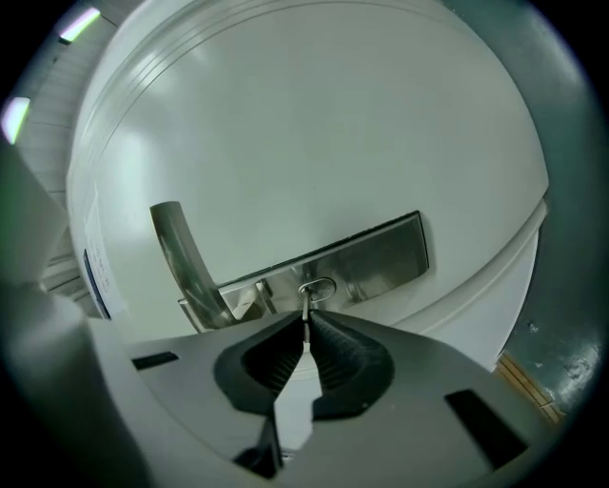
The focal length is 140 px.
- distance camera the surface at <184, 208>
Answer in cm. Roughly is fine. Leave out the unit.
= 14
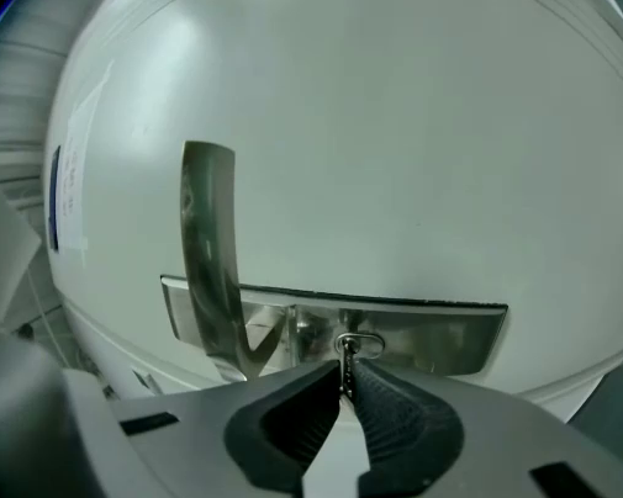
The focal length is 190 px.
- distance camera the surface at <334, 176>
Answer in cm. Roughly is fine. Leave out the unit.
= 13
